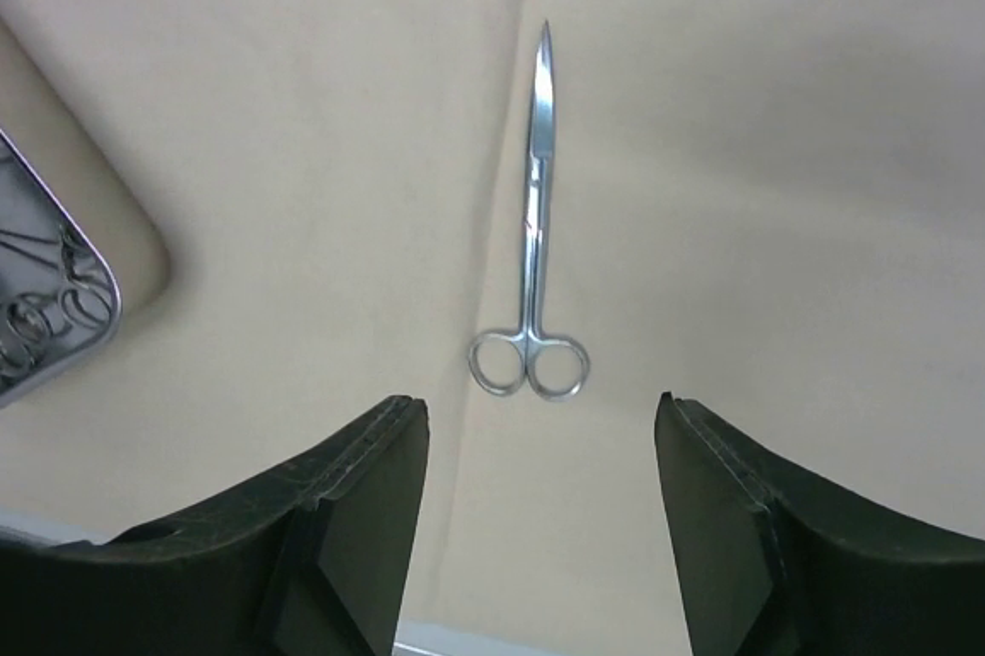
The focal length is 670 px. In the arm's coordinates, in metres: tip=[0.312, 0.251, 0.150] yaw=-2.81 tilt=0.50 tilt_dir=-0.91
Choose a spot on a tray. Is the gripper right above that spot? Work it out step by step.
Tray: at (51, 312)
Spot straight below the gripper: (593, 233)
Gap right in the image ≈ -0.274 m
Gap up in the image ≈ -0.055 m
Image right, in the arm's axes = (cos(yaw), sin(yaw)) = (cos(-2.81), sin(-2.81)) = (-0.946, -0.326)
Image up, in the arm's axes = (-sin(yaw), cos(yaw)) = (0.326, -0.946)
Move = gap right · image right + gap up · image up = -0.274 · (-0.946, -0.326) + (-0.055) · (0.326, -0.946) = (0.241, 0.141) m
New position = tip + move = (0.312, 0.251) + (0.241, 0.141) = (0.553, 0.392) m
Length of the move = √(0.241² + 0.141²) = 0.279 m
Lined up (within 0.02 m)? 0.279 ≥ 0.02, so no
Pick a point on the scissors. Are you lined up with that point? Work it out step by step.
Scissors: at (532, 251)
Spot straight below the gripper: (593, 233)
Gap right in the image ≈ -0.025 m
Gap up in the image ≈ -0.009 m
Image right, in the arm's axes = (cos(yaw), sin(yaw)) = (cos(-2.81), sin(-2.81)) = (-0.946, -0.326)
Image up, in the arm's axes = (-sin(yaw), cos(yaw)) = (0.326, -0.946)
Move = gap right · image right + gap up · image up = -0.025 · (-0.946, -0.326) + (-0.009) · (0.326, -0.946) = (0.021, 0.017) m
New position = tip + move = (0.312, 0.251) + (0.021, 0.017) = (0.333, 0.268) m
Length of the move = √(0.021² + 0.017²) = 0.027 m
Lined up (within 0.02 m)? 0.027 ≥ 0.02, so no
